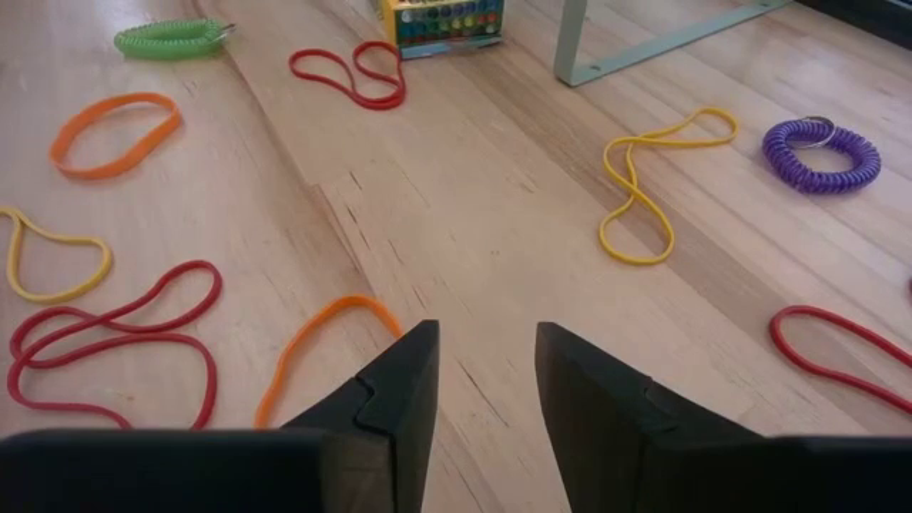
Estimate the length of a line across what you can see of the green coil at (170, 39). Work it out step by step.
Actual size ~ 6.5 cm
Endpoints: (114, 42), (224, 38)
Size in the image = sqrt((224 - 114)**2 + (42 - 38)**2) = 110 px
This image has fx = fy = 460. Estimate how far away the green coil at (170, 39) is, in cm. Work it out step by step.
Distance from the camera = focal length * actual size / size in the image = 460 * 6.5 / 110 = 27.2 cm
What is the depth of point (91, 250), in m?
0.19
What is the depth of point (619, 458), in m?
0.07
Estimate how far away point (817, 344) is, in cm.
17.1
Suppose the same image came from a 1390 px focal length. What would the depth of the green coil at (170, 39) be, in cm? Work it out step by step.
Distance from the camera = focal length * actual size / size in the image = 1390 * 6.5 / 110 = 82.1 cm
